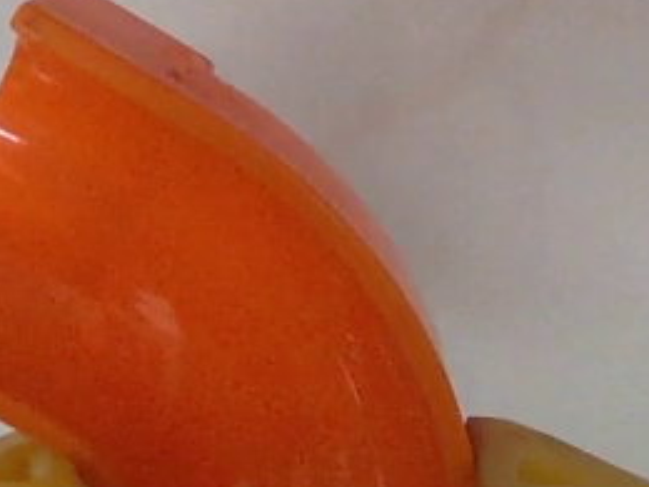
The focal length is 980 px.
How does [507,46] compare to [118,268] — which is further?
[507,46]

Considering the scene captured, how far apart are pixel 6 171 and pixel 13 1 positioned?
92mm

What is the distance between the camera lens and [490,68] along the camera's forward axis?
0.16 metres

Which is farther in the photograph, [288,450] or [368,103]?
[368,103]

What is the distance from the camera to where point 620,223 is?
0.16 m

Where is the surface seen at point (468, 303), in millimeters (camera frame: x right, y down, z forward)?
(23, 9, 163)

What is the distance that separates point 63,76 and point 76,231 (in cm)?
1.2

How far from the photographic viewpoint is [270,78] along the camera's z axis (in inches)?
6.18

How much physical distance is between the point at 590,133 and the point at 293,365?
9.7 centimetres

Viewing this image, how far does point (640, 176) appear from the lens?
160mm

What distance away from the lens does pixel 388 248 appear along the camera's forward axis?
3.18 inches

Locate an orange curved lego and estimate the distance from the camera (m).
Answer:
(225, 375), 0.077 m

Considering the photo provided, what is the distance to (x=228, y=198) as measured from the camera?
75 mm

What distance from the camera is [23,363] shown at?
0.07 m

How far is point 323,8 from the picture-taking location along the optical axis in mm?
155

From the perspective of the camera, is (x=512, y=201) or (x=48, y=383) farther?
(x=512, y=201)

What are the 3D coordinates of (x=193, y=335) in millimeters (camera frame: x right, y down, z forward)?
(-10, 7, 77)
